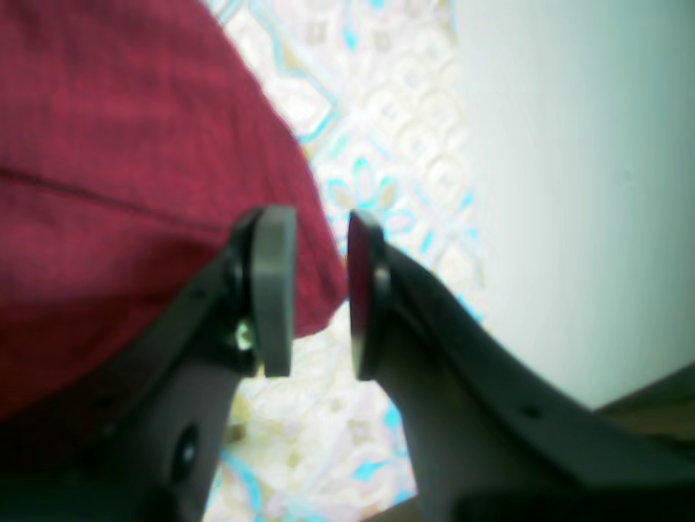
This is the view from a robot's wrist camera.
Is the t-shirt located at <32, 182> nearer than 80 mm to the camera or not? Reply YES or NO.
NO
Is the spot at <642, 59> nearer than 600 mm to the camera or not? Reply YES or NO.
YES
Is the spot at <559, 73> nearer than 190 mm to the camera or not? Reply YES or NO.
NO
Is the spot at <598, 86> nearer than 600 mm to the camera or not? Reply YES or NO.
YES
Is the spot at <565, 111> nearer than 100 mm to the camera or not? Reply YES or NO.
NO
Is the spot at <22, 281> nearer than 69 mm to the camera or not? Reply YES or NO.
NO
